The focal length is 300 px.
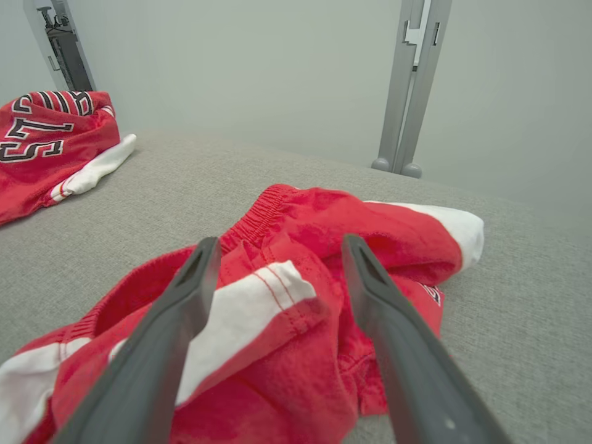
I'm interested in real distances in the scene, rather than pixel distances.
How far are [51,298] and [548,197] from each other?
75.3 centimetres

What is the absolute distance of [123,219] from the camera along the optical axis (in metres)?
0.29

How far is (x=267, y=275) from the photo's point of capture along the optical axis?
0.434 feet

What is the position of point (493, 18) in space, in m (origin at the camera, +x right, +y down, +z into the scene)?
(0.308, -0.317, 0.482)

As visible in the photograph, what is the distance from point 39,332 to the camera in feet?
0.64

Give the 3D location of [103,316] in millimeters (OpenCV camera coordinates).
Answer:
(-100, 49, 148)

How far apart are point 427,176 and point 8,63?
0.98m

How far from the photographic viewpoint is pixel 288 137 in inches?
30.06

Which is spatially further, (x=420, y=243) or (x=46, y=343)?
(x=420, y=243)

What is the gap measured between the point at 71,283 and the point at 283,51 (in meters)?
0.62

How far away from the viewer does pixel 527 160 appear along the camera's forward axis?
0.57m

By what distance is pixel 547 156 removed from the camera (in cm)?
55.0

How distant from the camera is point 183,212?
29.4 centimetres

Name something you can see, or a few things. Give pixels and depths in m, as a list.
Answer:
- garment (319, 216): 0.186 m

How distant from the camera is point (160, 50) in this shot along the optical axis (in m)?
0.79

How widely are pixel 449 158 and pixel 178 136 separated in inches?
20.31

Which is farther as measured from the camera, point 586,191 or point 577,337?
point 586,191

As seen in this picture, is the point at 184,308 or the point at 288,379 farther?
the point at 288,379
